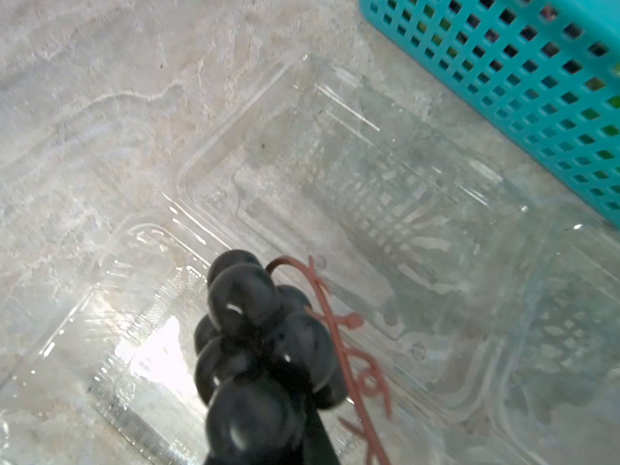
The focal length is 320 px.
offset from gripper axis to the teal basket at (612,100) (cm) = right 14.5 / up 7.2
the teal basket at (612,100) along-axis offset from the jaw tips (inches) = 3.6
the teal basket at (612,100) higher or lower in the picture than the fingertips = higher
